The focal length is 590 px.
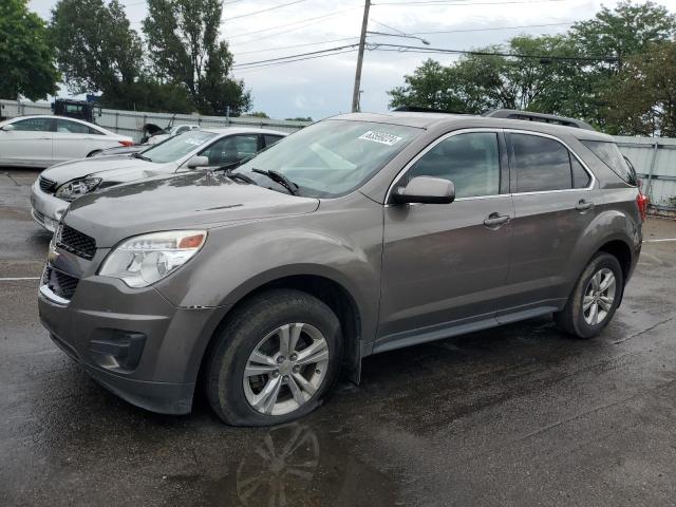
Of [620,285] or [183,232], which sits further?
[620,285]

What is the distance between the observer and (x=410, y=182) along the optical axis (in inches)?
139

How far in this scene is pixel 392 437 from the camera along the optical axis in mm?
3293

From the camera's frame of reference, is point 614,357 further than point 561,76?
No

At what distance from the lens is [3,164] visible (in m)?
13.9

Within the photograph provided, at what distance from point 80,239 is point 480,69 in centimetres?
5640

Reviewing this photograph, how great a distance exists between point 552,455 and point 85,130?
13.7 m

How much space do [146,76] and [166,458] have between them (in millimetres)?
70046

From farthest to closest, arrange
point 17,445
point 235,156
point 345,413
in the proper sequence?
point 235,156
point 345,413
point 17,445

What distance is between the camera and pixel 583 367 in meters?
4.54

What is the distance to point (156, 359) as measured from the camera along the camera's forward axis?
2.89m

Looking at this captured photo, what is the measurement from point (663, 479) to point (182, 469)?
2.46 m

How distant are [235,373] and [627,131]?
34.1 metres

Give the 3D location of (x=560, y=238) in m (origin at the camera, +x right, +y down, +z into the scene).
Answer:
(1.69, -0.12, 4.50)

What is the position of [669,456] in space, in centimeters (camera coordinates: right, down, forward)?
(185, 114, 331)

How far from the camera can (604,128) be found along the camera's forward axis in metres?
39.5

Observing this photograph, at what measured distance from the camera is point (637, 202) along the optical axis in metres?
5.16

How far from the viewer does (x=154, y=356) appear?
9.45 ft

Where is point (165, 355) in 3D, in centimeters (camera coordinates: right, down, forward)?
(-84, 50, 289)

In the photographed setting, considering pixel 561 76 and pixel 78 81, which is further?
pixel 78 81

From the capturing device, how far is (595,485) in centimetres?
298

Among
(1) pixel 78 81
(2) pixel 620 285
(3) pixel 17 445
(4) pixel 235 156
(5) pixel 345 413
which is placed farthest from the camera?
(1) pixel 78 81

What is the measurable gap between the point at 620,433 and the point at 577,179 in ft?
6.77
